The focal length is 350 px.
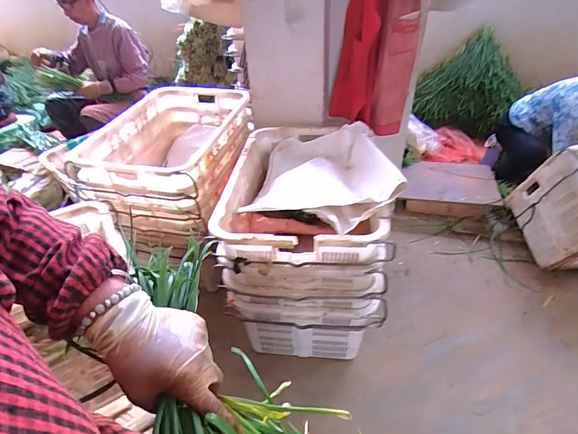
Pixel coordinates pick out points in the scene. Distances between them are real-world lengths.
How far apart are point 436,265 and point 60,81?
6.844ft

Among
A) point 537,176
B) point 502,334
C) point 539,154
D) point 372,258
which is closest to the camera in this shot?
point 372,258

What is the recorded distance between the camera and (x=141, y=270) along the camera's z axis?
0.42 m

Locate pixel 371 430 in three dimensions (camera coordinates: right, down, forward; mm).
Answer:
(261, 678, 1122)

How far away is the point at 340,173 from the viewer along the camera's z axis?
1.24 m

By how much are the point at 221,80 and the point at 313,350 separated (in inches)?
71.62

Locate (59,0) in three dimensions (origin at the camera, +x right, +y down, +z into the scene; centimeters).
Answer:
(-113.9, -107.3, 175.1)

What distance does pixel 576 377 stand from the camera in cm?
121.1

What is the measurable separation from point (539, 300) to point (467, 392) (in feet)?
1.90

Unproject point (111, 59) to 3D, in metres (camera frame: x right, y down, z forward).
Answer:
(-0.968, -0.859, 1.926)

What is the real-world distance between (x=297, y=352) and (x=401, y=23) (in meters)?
1.26

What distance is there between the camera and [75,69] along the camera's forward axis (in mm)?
2080

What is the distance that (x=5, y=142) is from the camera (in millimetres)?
2169

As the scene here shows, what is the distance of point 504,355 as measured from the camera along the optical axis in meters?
1.26

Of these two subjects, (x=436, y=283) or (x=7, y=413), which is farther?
(x=436, y=283)

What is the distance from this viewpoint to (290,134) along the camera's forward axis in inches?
54.70

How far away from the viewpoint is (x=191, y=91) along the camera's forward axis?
155.4 centimetres

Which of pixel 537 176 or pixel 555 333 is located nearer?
pixel 555 333

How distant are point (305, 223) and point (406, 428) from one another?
2.396 ft

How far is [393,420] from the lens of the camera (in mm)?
1138

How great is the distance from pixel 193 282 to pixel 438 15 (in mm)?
1566

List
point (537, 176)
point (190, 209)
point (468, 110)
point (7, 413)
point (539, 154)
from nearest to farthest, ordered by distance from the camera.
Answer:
point (7, 413)
point (190, 209)
point (537, 176)
point (539, 154)
point (468, 110)

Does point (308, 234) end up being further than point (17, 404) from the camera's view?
Yes
